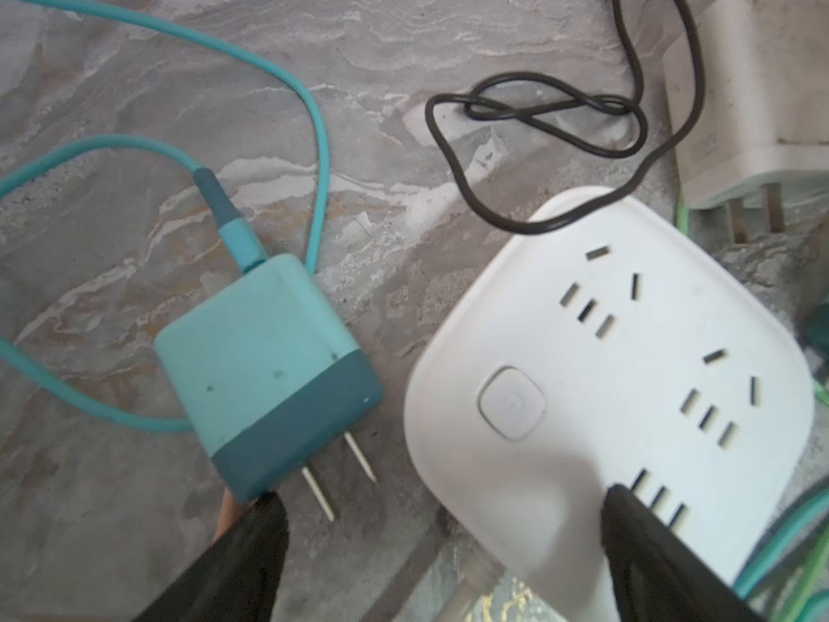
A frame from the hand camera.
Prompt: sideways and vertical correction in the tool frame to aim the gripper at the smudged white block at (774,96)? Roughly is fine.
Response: 10 cm right and 8 cm up.

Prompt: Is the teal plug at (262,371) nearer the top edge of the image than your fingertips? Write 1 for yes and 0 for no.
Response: 1.

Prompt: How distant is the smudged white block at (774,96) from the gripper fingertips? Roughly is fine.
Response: Approx. 15 cm.

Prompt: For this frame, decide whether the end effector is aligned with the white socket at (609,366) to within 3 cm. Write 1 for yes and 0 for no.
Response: 0

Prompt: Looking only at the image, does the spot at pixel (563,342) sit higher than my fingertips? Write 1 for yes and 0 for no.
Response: 1.

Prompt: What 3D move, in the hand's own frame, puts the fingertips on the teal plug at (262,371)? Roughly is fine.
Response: 4 cm left, 3 cm up and 1 cm forward.

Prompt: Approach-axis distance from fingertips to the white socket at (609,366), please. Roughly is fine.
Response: Approx. 2 cm.

